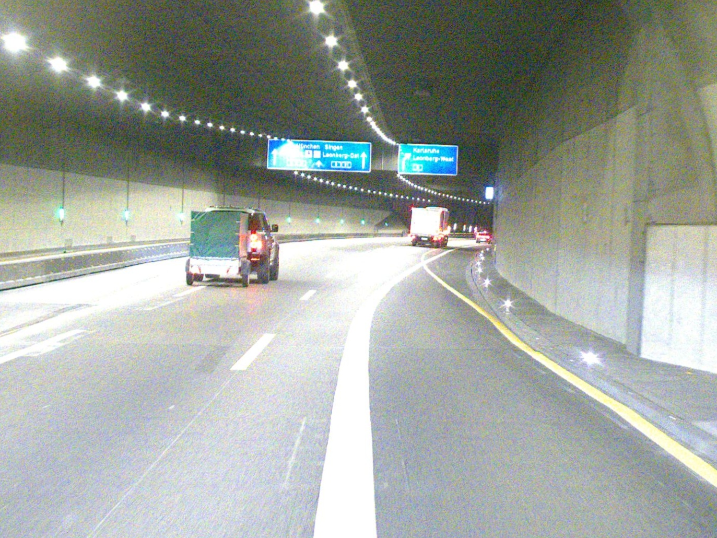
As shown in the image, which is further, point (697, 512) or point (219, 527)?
point (697, 512)

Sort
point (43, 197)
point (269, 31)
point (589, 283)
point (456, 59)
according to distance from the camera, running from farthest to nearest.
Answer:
point (43, 197), point (456, 59), point (269, 31), point (589, 283)

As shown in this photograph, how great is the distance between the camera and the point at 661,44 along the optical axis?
67.1 ft

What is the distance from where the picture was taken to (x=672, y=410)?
565 inches

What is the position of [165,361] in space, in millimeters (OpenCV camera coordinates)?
(-2090, 997, 19440)

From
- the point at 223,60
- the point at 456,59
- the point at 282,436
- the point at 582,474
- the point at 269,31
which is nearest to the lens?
the point at 582,474

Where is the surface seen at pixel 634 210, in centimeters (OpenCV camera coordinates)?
(357, -75, 2309)

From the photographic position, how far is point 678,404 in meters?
14.8

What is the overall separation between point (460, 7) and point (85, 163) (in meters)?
44.2

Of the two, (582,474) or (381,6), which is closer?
(582,474)

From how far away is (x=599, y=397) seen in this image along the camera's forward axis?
16.1 metres

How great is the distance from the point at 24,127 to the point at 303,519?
52.6m

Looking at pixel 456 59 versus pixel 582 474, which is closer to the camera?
pixel 582 474

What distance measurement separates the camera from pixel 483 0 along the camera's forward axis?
28046 mm

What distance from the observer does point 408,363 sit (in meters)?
19.4

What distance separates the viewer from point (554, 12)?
95.5ft

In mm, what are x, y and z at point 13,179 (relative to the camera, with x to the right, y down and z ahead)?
(-11275, -2893, 58747)

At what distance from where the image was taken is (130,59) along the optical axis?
138 ft

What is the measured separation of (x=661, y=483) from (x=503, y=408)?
4.30 meters

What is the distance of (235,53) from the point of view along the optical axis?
1546 inches

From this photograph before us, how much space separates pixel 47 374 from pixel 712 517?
964 centimetres

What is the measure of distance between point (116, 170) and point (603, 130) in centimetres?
5446

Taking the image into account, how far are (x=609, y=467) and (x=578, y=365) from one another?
8492 millimetres
